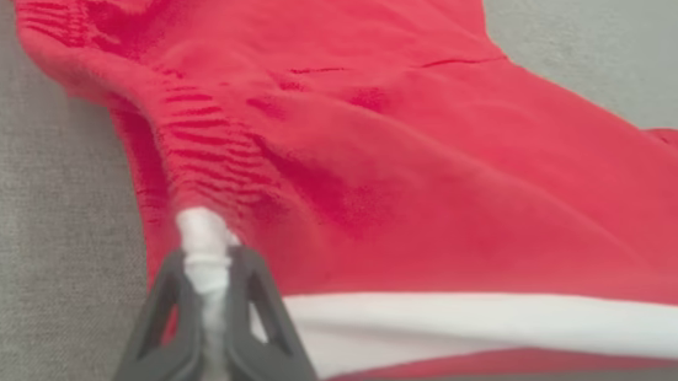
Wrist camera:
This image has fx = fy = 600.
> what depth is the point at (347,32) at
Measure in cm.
27.2 centimetres
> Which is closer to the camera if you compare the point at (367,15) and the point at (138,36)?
The point at (138,36)
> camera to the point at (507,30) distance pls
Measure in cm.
39.8 centimetres
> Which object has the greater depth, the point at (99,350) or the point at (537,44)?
The point at (537,44)
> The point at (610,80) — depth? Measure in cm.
42.8 centimetres
